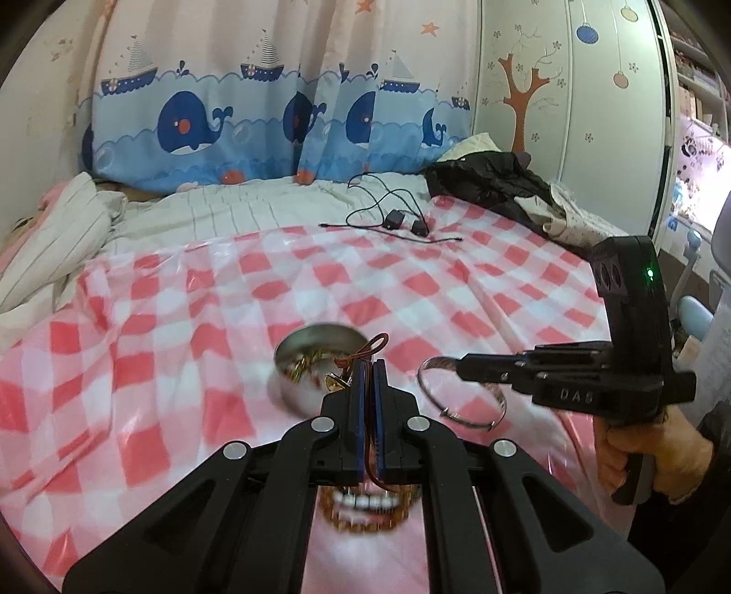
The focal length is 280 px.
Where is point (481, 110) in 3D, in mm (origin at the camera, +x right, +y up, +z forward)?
(743, 1179, 1372)

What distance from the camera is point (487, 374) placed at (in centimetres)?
18.0

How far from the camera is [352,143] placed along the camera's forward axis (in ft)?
3.021

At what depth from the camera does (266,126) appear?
0.884 m

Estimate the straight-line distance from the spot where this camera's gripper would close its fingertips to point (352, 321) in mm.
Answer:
247

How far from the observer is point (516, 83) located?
1.124 meters

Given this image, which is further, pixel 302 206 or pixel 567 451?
pixel 302 206

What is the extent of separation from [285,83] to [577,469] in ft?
4.050

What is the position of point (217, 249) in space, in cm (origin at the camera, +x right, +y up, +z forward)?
(-28.9, 9.5, 49.9)

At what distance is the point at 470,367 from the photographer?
0.192 m

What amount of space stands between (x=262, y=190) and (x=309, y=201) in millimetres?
183

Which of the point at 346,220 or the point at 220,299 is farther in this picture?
the point at 346,220

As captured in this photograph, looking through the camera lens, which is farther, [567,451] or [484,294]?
[484,294]

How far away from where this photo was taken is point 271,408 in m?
0.252

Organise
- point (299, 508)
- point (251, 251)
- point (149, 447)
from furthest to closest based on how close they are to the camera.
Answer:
point (251, 251) > point (149, 447) > point (299, 508)

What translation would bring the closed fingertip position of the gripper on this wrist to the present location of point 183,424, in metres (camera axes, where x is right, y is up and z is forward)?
(-0.158, -0.077, 0.062)

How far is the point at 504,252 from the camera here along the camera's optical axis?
607mm

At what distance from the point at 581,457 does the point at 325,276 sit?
447 mm

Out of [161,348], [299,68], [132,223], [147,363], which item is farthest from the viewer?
[299,68]

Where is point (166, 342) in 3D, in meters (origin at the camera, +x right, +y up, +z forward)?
(-0.246, -0.055, 0.285)

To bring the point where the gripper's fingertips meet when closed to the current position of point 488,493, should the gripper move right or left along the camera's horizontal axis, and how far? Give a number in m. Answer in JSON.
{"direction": "right", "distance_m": 0.034}

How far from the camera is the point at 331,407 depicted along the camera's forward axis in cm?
9.0

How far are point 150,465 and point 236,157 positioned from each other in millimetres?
1020

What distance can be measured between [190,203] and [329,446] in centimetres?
86.2

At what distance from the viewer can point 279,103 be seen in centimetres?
83.1

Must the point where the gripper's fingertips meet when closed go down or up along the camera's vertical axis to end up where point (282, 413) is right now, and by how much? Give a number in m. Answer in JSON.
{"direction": "down", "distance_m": 0.077}

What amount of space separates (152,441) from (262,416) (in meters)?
0.114
